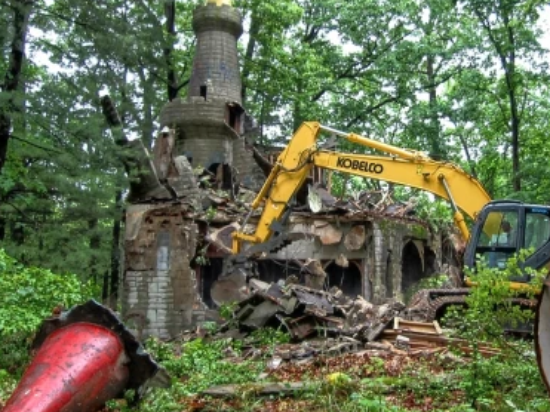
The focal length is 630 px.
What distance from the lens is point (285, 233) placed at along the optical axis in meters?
16.2

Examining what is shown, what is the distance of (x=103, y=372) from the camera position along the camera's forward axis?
613cm

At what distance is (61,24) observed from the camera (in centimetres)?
1968

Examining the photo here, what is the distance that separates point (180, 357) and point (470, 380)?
15.9 feet

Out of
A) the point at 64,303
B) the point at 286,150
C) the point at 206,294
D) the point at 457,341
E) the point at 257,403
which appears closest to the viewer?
the point at 257,403

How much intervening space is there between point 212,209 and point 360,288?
4.86 meters

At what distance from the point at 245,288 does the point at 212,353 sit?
5.31 m

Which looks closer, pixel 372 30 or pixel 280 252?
pixel 280 252

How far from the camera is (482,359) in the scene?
656cm

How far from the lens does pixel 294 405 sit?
21.0 feet

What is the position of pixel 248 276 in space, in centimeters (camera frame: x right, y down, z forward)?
(-61, 171, 1533)

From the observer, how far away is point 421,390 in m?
6.28

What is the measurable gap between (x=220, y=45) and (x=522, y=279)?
1682 centimetres

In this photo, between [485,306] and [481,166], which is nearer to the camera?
[485,306]

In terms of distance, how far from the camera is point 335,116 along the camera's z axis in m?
28.7

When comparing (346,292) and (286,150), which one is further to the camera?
(346,292)

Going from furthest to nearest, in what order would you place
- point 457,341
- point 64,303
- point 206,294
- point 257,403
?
1. point 206,294
2. point 64,303
3. point 457,341
4. point 257,403

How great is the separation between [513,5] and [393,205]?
9.77m

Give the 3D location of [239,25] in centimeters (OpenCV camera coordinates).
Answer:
(-126, -667, 2345)

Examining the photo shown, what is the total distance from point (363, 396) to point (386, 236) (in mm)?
11389

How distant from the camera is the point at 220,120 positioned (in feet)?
69.3

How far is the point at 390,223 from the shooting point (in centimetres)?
1728

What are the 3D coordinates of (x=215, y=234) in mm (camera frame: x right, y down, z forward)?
(-1420, 714, 15663)
